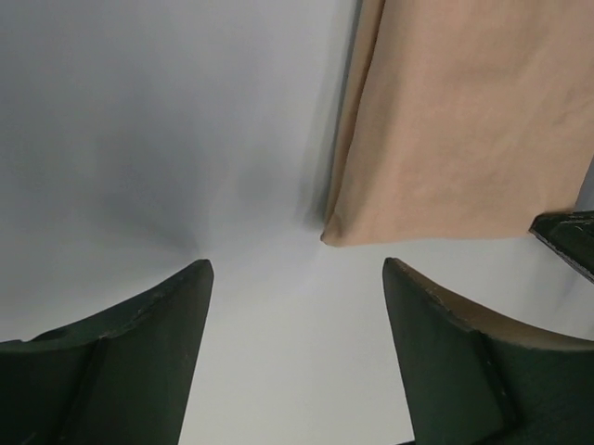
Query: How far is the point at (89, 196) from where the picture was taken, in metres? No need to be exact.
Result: 0.12 m
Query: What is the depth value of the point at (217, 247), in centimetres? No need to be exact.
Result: 16 cm
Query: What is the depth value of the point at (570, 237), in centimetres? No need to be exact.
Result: 26 cm
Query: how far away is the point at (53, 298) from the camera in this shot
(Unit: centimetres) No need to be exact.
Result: 13 cm
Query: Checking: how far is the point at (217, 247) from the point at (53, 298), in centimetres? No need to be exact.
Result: 6 cm
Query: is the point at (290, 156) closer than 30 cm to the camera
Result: Yes
